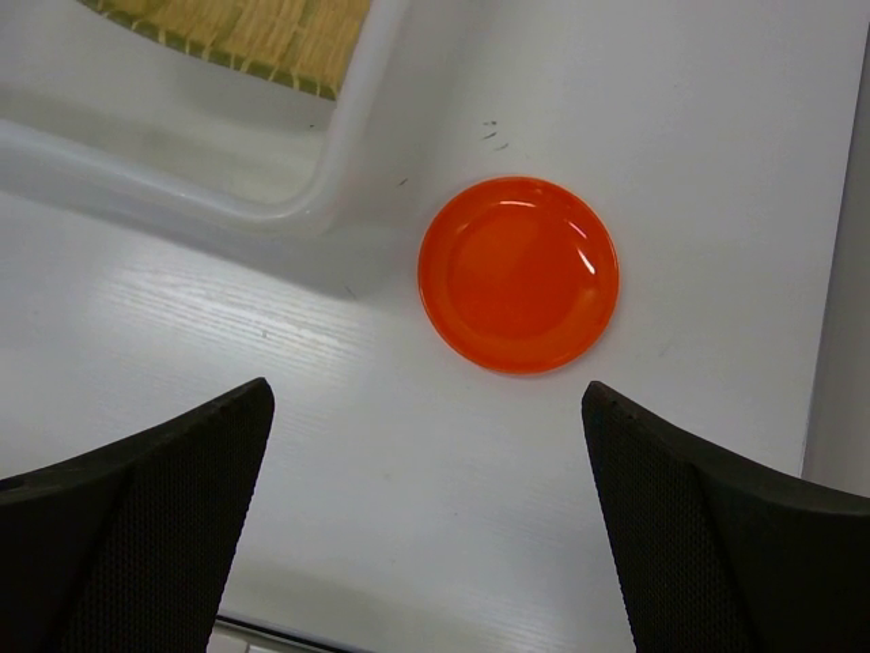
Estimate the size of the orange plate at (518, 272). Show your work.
Actual size ≈ 15.0 cm
Opposite edges: (419, 275), (617, 275)
Size in pixels = 617 - 419 = 198 px
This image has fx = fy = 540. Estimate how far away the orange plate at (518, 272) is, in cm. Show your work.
Depth = focal length · actual size / size in pixels = 540 · 15.0 / 198 = 40.9 cm
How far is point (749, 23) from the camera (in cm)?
45.3
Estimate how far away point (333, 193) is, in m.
0.28
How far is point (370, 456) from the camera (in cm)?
39.0
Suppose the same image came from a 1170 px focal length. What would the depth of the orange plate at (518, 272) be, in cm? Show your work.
Depth = focal length · actual size / size in pixels = 1170 · 15.0 / 198 = 88.6 cm
